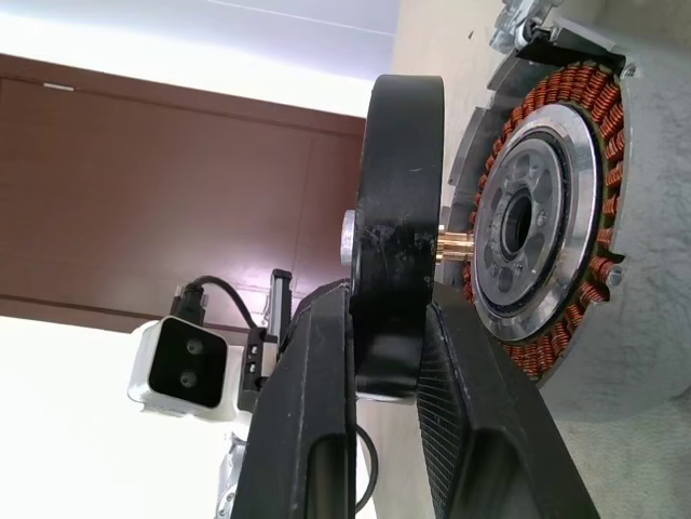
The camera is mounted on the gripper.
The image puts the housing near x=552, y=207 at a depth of 10.7 cm.
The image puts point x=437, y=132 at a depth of 8.6 cm.
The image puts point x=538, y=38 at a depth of 12.0 cm.
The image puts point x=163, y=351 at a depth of 20.5 cm.
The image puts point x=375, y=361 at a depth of 8.3 cm.
